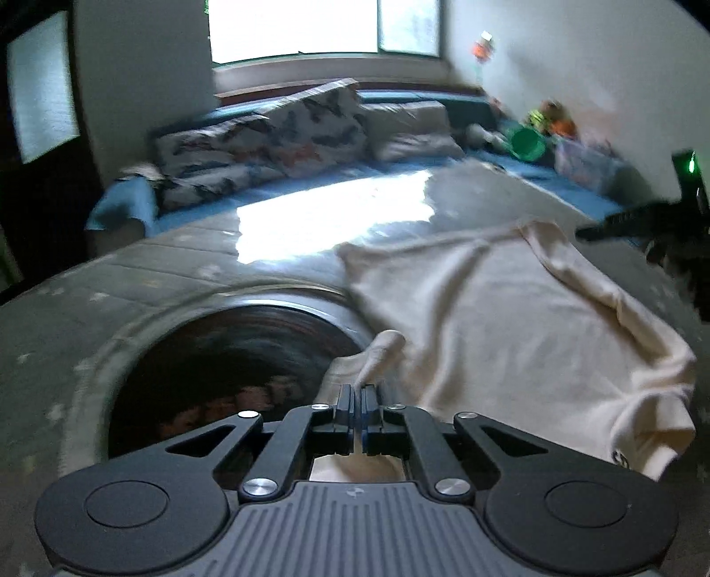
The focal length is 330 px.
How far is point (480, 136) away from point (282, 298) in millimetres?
2148

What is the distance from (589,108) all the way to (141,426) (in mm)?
2494

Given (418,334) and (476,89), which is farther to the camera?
(476,89)

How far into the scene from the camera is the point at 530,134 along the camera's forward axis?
1.703 m

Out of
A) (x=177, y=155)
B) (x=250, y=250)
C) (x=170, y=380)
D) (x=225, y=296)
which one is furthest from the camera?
(x=177, y=155)

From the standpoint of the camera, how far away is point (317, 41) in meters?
1.937

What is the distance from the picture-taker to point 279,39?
5.964 ft

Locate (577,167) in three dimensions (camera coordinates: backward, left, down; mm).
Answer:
(-1493, -1284, -858)

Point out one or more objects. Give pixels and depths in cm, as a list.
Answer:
- dark round inset (231,360): 25.1 cm
- desk (187,261): 35.6 cm
- cream shirt (502,319): 26.9 cm

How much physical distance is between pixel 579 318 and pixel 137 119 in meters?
1.984

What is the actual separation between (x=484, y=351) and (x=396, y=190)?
13.44 inches

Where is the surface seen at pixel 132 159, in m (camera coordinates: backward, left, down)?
(-1.338, 1.231, -0.836)

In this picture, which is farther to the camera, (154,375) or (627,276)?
(627,276)

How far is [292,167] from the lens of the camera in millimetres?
1498

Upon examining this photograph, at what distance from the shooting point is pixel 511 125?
196.7 cm

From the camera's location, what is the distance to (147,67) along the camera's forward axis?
109.1 centimetres

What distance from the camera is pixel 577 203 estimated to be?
4.329ft

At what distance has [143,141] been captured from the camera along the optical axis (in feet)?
4.342
